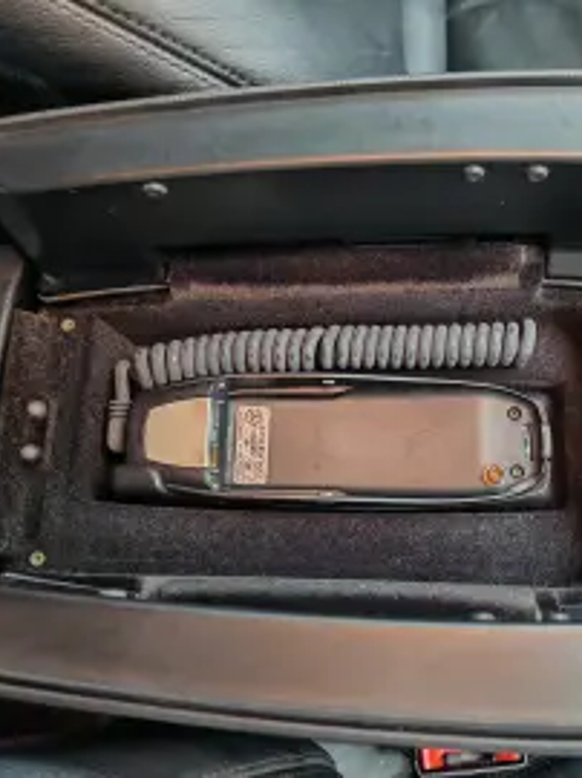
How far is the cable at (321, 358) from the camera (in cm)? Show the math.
Endpoints: (109, 410), (533, 320)
Real size ≈ 19.6 cm
Apparent size = √((533 − 109)² + (410 − 320)²) = 433 px
Focal length ≈ 780 px
Depth = focal length × real size / apparent size = 780 × 19.6 / 433 = 35.3 cm
